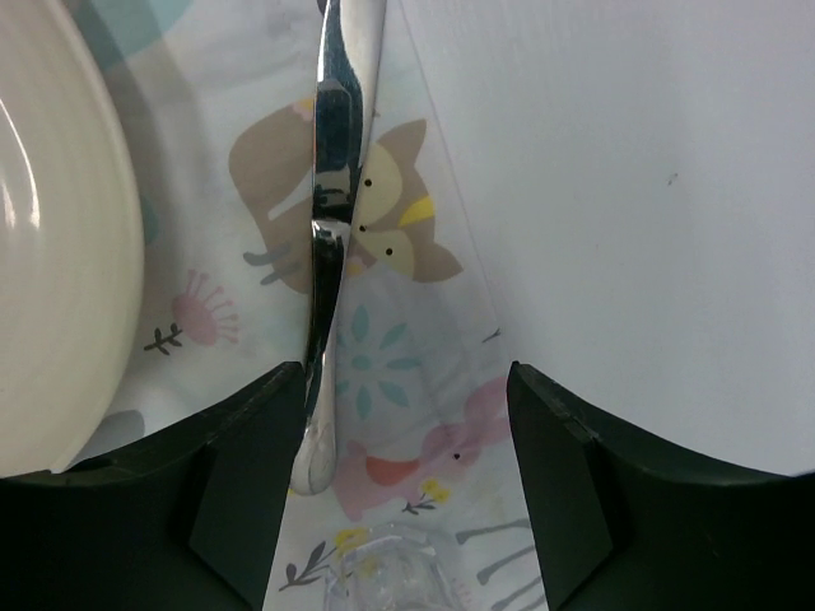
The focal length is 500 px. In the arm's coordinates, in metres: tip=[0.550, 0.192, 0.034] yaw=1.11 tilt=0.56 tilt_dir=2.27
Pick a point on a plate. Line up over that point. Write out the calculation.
Plate: at (51, 255)
Spot straight below the gripper: (387, 343)
Error right in the image ≈ -0.094 m
Error up in the image ≈ 0.037 m
Image right, in the arm's axes = (cos(yaw), sin(yaw)) = (cos(1.11), sin(1.11)) = (0.445, 0.896)
Image up, in the arm's axes = (-sin(yaw), cos(yaw)) = (-0.896, 0.445)
Move = error right × image right + error up × image up = -0.094 × (0.445, 0.896) + 0.037 × (-0.896, 0.445) = (-0.075, -0.068) m
New position = tip + move = (0.550, 0.192) + (-0.075, -0.068) = (0.475, 0.124) m
Length of the move = √((-0.075)² + (-0.068)²) = 0.101 m
Lined up before moving (within 0.02 m)? 0.101 ≥ 0.02, so no
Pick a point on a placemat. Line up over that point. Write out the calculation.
Placemat: at (420, 383)
Spot straight below the gripper: (387, 343)
Error right in the image ≈ 0.012 m
Error up in the image ≈ -0.017 m
Image right, in the arm's axes = (cos(yaw), sin(yaw)) = (cos(1.11), sin(1.11)) = (0.445, 0.896)
Image up, in the arm's axes = (-sin(yaw), cos(yaw)) = (-0.896, 0.445)
Move = error right × image right + error up × image up = 0.012 × (0.445, 0.896) + (-0.017) × (-0.896, 0.445) = (0.021, 0.003) m
New position = tip + move = (0.550, 0.192) + (0.021, 0.003) = (0.571, 0.195) m
Length of the move = √(0.021² + 0.003²) = 0.021 m
Lined up before moving (within 0.02 m)? 0.021 ≥ 0.02, so no
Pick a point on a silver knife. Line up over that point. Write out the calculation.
Silver knife: at (334, 229)
Spot straight below the gripper: (387, 343)
Error right in the image ≈ -0.016 m
Error up in the image ≈ 0.040 m
Image right, in the arm's axes = (cos(yaw), sin(yaw)) = (cos(1.11), sin(1.11)) = (0.445, 0.896)
Image up, in the arm's axes = (-sin(yaw), cos(yaw)) = (-0.896, 0.445)
Move = error right × image right + error up × image up = -0.016 × (0.445, 0.896) + 0.040 × (-0.896, 0.445) = (-0.043, 0.003) m
New position = tip + move = (0.550, 0.192) + (-0.043, 0.003) = (0.507, 0.195) m
Length of the move = √((-0.043)² + 0.003²) = 0.043 m
Lined up before moving (within 0.02 m)? 0.043 ≥ 0.02, so no
